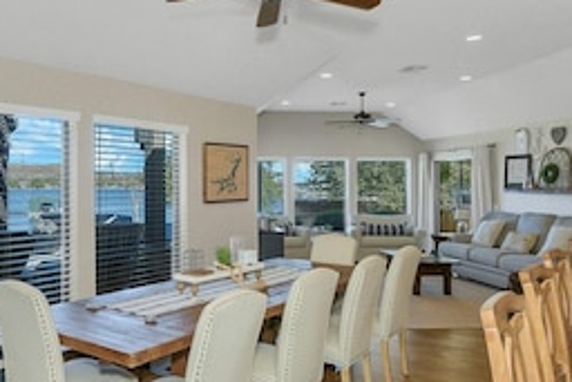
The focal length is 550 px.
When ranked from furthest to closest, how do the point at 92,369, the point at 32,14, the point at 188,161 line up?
the point at 188,161 > the point at 32,14 > the point at 92,369

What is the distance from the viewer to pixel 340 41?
5.59m

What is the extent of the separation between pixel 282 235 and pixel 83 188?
4.75 meters

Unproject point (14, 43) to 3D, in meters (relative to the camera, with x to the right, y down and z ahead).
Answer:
(-1.88, -1.00, 3.57)

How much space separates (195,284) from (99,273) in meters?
1.58

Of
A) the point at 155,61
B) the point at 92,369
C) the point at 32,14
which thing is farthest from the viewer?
the point at 155,61

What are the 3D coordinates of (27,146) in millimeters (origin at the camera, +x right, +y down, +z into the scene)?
(-1940, -326, 3854)

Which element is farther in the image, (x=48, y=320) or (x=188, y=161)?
(x=188, y=161)

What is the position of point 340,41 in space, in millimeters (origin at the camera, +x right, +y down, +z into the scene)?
(479, -1457, 5589)

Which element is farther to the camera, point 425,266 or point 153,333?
point 425,266

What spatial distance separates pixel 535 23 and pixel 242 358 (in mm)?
4548

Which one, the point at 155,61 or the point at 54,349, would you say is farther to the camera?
the point at 155,61

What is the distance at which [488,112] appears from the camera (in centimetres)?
872

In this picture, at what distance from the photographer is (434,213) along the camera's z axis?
10.5m

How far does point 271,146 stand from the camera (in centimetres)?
1014

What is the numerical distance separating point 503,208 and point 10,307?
823 centimetres

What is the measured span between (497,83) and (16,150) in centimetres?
635

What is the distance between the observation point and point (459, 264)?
837 cm

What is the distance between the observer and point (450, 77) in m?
7.70

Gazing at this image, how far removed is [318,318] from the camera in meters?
2.75

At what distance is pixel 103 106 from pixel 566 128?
20.4 ft

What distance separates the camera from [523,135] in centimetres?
861

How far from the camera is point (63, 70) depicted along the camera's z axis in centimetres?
407
